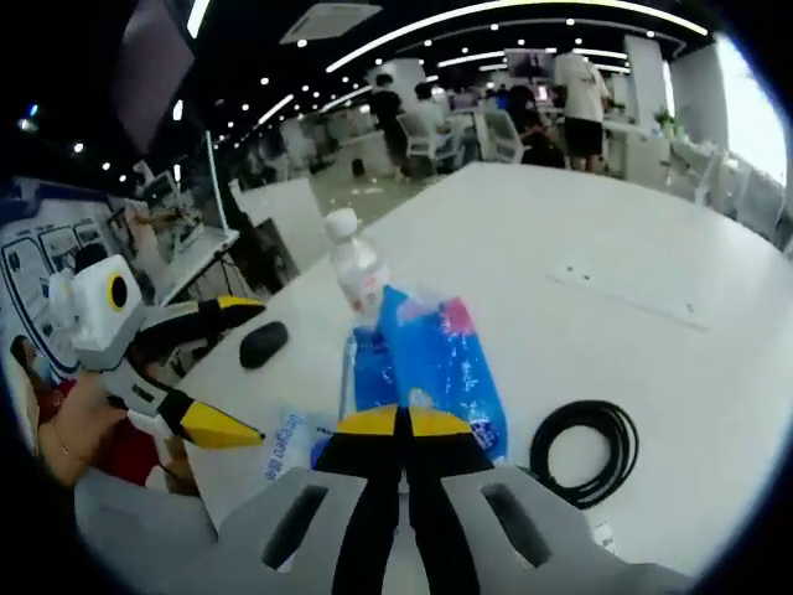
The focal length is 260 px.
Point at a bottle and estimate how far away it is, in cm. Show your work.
Pixel: (359, 265)
Edge pixels: (336, 275), (378, 254)
Size in the image = √((378 - 336)² + (275 - 254)²) = 47 px
Real size ≈ 5.0 cm
Depth = focal length × real size / size in the image = 260 × 5.0 / 47 = 27.7 cm
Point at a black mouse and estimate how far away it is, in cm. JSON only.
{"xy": [263, 341], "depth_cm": 36.6}
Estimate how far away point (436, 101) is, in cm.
231.7
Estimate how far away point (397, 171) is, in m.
3.376
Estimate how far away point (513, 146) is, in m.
1.891
